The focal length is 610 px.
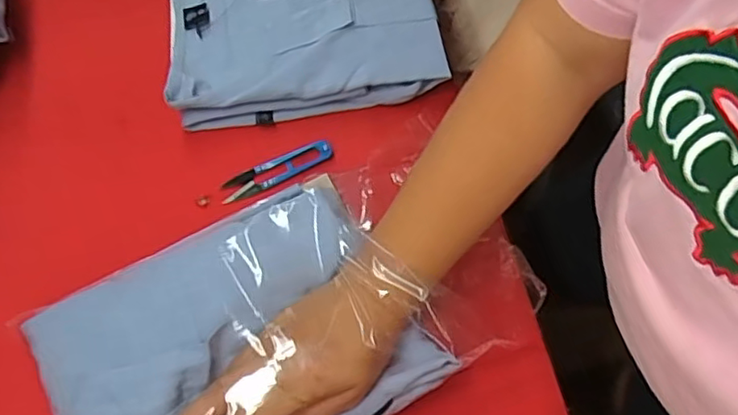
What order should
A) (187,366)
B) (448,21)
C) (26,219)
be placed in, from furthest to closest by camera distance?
(448,21)
(26,219)
(187,366)

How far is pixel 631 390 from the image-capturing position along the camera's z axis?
2.588ft

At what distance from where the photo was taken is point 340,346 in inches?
16.48

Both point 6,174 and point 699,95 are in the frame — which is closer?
point 699,95

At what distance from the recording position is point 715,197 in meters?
0.26

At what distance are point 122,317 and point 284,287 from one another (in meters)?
0.12

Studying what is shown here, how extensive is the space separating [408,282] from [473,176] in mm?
88

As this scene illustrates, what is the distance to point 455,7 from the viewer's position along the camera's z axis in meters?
0.84

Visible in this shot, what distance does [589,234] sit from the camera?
804 millimetres

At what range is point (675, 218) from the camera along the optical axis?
0.932 feet

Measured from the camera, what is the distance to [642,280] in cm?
36.6

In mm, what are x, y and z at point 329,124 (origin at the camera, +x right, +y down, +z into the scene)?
(-37, -79, 563)

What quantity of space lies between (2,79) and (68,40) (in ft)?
0.22

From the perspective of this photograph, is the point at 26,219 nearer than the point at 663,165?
No

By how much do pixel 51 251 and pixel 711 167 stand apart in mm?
516

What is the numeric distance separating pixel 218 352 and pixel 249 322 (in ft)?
0.10

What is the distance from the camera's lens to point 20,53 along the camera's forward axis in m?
0.56

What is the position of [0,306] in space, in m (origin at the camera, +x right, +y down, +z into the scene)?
(-0.305, 0.080, 0.517)

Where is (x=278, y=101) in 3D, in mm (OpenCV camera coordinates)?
(-82, -98, 547)

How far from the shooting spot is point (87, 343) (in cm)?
44.4

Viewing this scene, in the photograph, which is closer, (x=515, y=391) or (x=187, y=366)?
(x=187, y=366)

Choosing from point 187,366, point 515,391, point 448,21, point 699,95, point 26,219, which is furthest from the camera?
point 448,21

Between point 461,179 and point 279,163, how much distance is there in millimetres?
191
